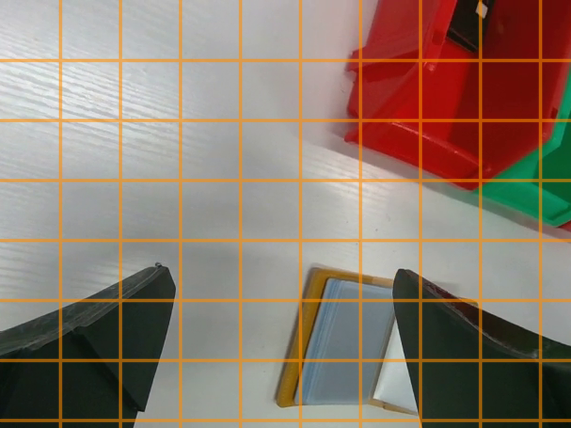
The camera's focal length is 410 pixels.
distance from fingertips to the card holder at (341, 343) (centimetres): 17.2
